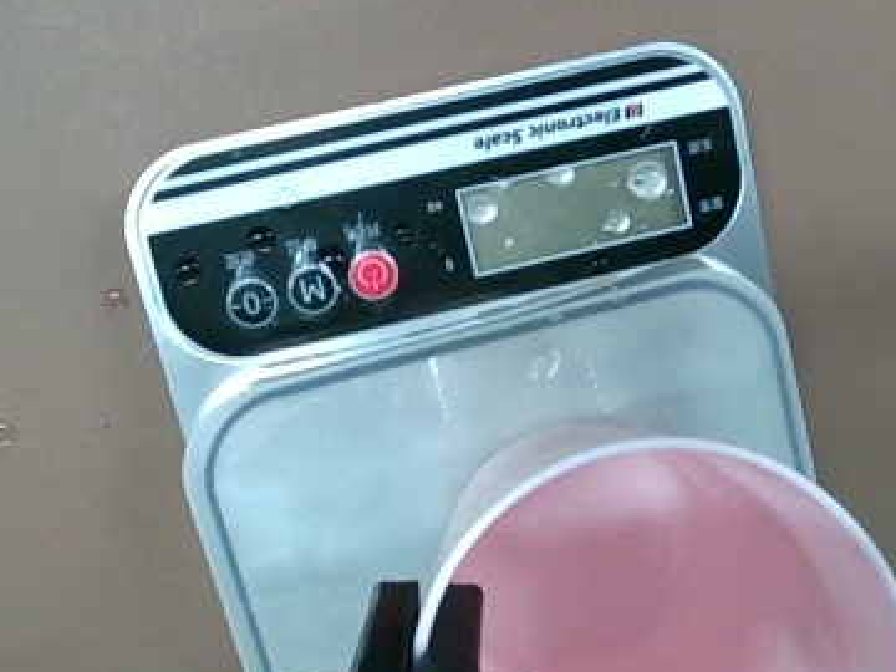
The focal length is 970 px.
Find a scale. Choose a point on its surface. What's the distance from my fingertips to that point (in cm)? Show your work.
Where the fingertips would meet: pixel (425, 644), depth ≈ 16.4 cm
Scale: pixel (392, 292), depth ≈ 22.5 cm
Ahead = object depth - fingertip depth = 22.5 - 16.4 = 6.1 cm
Right of the fingertips ≈ -1.1 cm
Down from the fingertips ≈ -5.9 cm
Total distance = sqrt(ahead^2 + right^2 + down^2) = sqrt(6.1^2 + (-1.1)^2 + (-5.9)^2) = 8.6 cm
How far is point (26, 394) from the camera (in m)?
0.243
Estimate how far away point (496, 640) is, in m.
0.212
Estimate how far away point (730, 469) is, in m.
0.175
